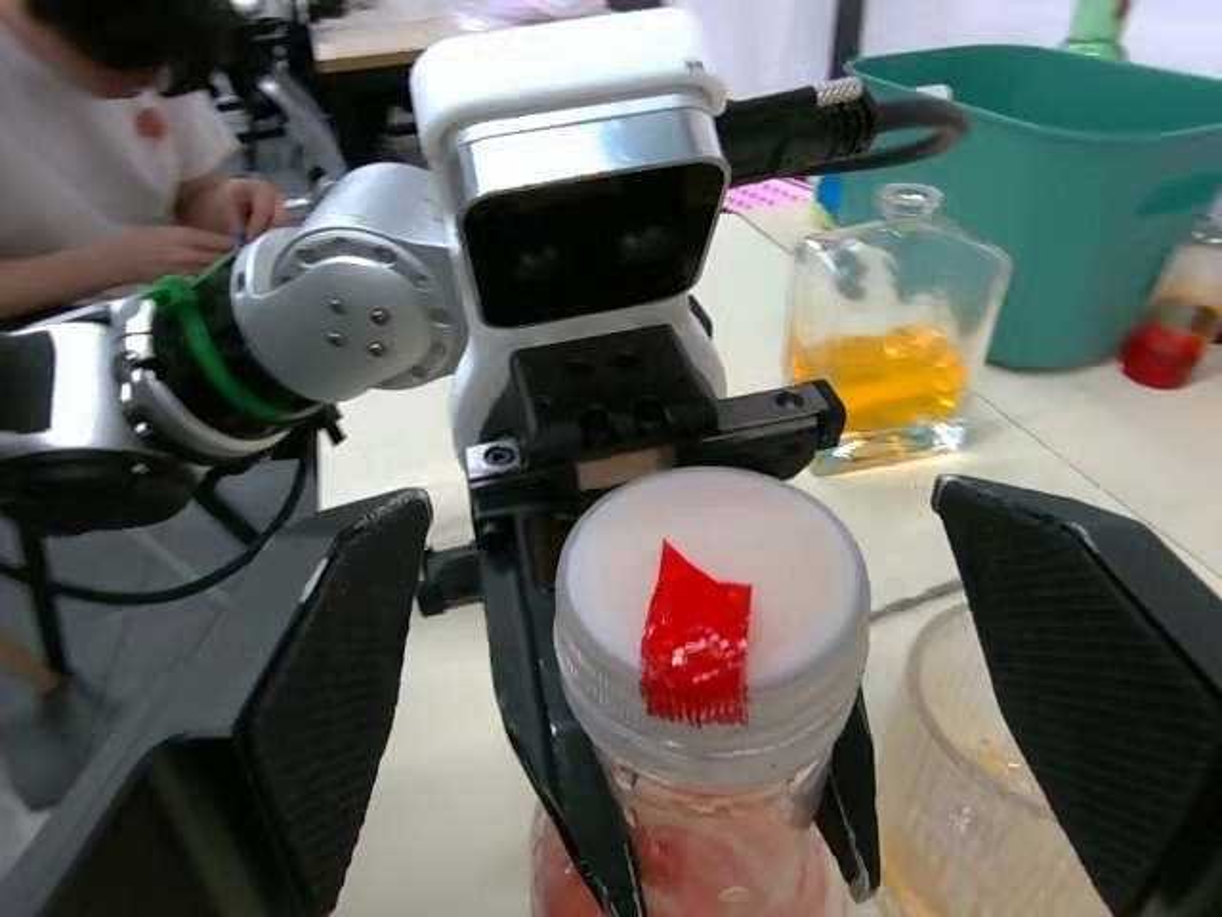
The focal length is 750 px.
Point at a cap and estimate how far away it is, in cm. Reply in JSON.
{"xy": [705, 583], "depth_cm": 8.9}
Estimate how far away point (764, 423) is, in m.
0.144
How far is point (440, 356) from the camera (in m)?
0.244
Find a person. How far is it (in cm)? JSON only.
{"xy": [115, 180], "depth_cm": 91.2}
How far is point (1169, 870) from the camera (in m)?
0.063
